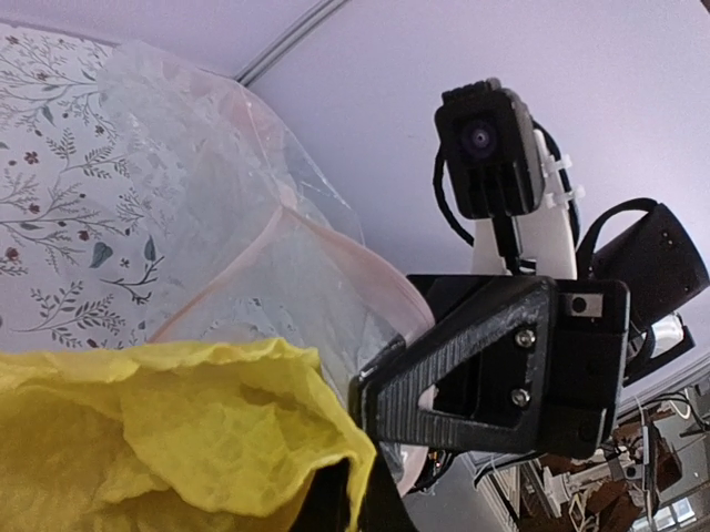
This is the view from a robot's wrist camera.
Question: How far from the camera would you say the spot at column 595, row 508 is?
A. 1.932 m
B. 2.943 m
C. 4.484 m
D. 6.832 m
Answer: B. 2.943 m

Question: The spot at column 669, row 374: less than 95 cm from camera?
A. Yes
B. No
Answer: A. Yes

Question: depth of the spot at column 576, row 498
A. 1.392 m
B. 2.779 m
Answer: B. 2.779 m

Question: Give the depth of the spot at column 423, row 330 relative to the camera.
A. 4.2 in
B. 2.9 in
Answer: A. 4.2 in

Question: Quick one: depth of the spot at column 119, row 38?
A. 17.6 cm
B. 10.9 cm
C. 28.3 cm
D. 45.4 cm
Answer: D. 45.4 cm

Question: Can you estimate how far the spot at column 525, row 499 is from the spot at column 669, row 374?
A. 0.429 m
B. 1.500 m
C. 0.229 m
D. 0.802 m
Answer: D. 0.802 m

